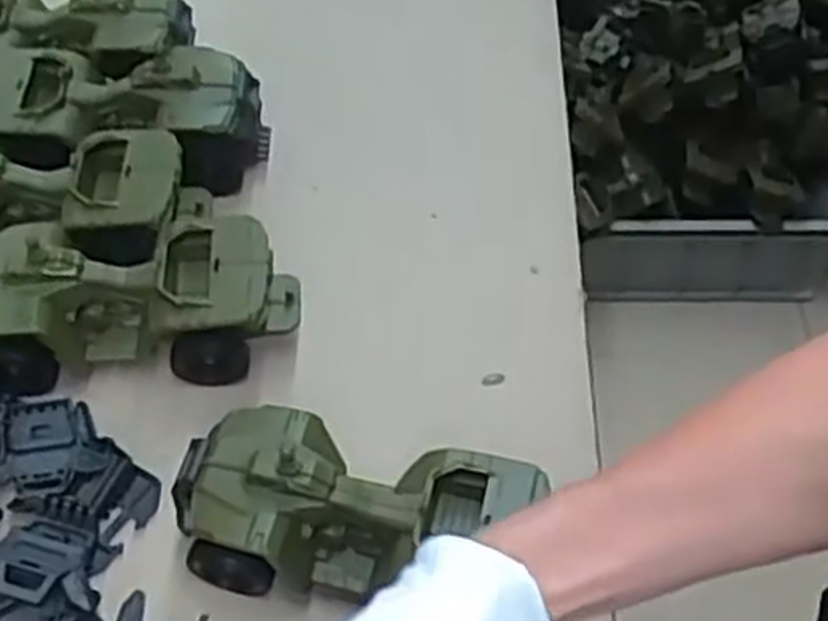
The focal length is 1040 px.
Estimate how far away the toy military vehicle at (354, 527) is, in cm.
52.5
